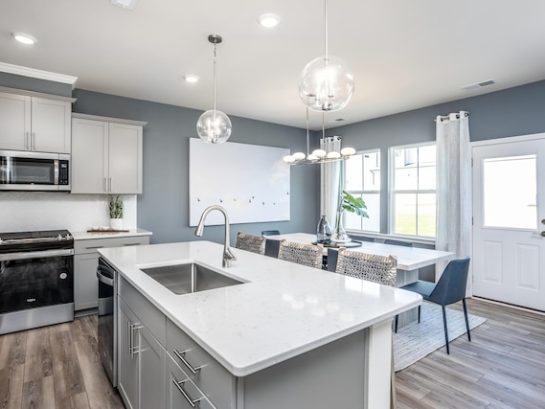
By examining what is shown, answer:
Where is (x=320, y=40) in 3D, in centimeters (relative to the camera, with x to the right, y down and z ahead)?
(43, -146, 291)

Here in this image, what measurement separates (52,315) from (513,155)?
19.0 ft

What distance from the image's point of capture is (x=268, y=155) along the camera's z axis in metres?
5.96

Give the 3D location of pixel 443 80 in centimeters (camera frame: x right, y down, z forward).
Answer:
(204, -147, 392)

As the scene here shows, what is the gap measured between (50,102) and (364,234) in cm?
510

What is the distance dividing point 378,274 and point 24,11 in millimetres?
3179

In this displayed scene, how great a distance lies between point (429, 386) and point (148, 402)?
1973 mm

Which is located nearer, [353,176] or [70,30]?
[70,30]

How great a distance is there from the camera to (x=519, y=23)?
2647 mm

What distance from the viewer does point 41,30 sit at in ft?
8.73

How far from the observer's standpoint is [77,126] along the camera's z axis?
12.5 ft

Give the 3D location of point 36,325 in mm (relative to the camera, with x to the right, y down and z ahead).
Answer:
(-2480, 1269, 3365)

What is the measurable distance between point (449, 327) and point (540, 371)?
0.88 metres

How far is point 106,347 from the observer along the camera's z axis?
2.36 metres

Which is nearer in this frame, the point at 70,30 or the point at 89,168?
the point at 70,30

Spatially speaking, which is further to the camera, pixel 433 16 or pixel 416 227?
pixel 416 227

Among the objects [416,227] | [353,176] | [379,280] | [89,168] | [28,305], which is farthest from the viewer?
[353,176]

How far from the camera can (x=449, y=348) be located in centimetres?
301

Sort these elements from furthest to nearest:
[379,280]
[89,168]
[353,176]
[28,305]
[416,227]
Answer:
1. [353,176]
2. [416,227]
3. [89,168]
4. [28,305]
5. [379,280]

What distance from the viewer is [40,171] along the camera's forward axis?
3.54 meters

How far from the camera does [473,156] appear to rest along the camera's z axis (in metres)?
4.56

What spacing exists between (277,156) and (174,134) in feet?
6.50

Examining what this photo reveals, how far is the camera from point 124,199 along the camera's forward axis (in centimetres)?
445
